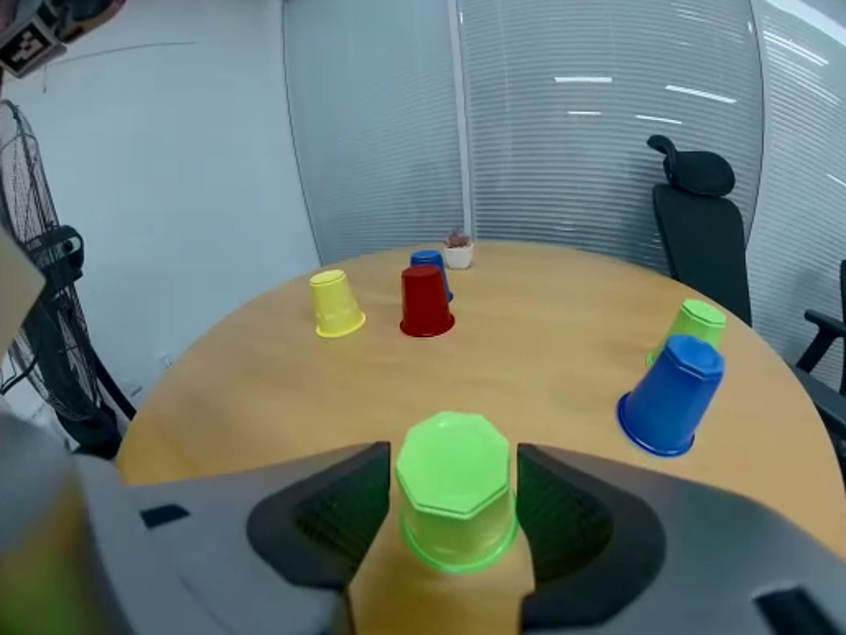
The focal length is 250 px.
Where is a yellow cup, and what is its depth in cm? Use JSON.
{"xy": [336, 301], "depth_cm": 31.6}
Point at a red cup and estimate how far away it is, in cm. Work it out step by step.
Location: (427, 301)
Edges: (427, 265), (427, 336)
Apparent size = 336 - 265 = 71 px
Physical size ≈ 8.9 cm
Depth = focal length × physical size / apparent size = 250 × 8.9 / 71 = 31.3 cm
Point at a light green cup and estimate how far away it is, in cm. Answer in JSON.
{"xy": [455, 491], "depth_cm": 9.5}
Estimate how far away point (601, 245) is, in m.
0.825
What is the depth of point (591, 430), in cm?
17.9
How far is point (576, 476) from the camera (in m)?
0.070
